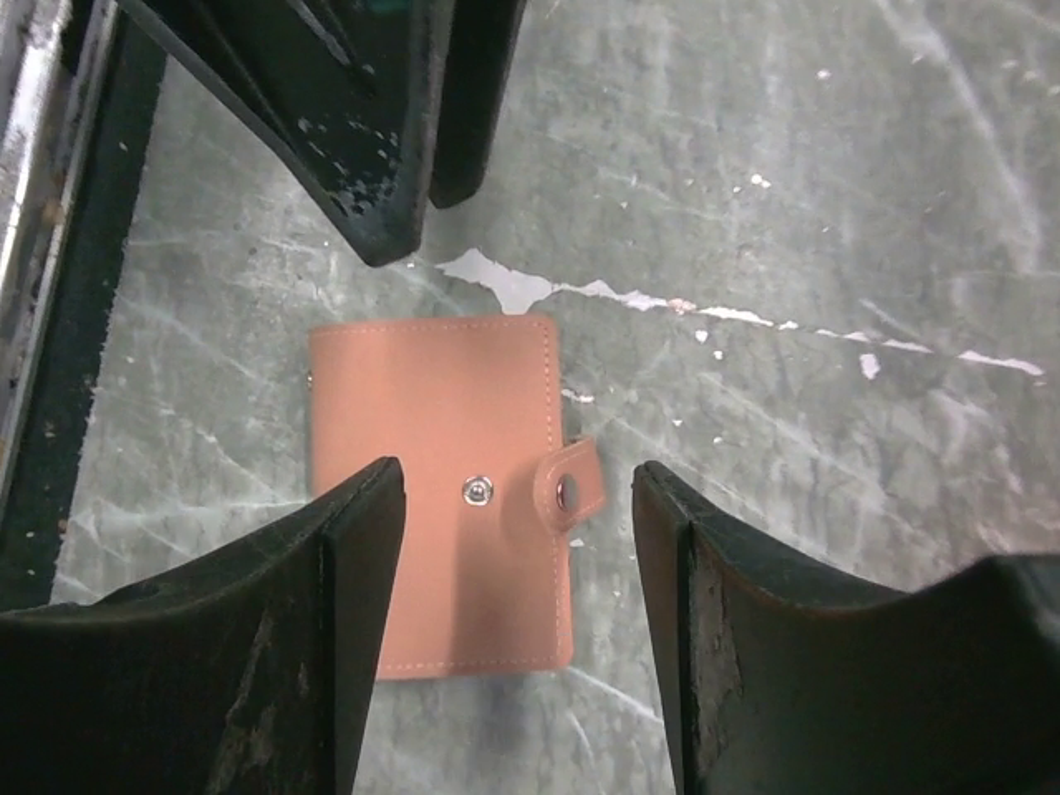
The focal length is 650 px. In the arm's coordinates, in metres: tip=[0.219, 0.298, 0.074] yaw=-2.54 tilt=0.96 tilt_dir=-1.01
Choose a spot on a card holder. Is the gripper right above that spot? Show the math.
Card holder: pixel (454, 396)
Where the gripper would land: (523, 461)
Error right in the image ≈ -0.021 m
Error up in the image ≈ 0.019 m
Image right, in the arm's axes = (cos(yaw), sin(yaw)) = (cos(-2.54), sin(-2.54)) = (-0.824, -0.566)
Image up, in the arm's axes = (-sin(yaw), cos(yaw)) = (0.566, -0.824)
Move = error right × image right + error up × image up = -0.021 × (-0.824, -0.566) + 0.019 × (0.566, -0.824) = (0.028, -0.004) m
New position = tip + move = (0.219, 0.298) + (0.028, -0.004) = (0.247, 0.294) m
Length of the move = √(0.028² + (-0.004)²) = 0.028 m
Lined up (within 0.02 m)? 0.028 ≥ 0.02, so no
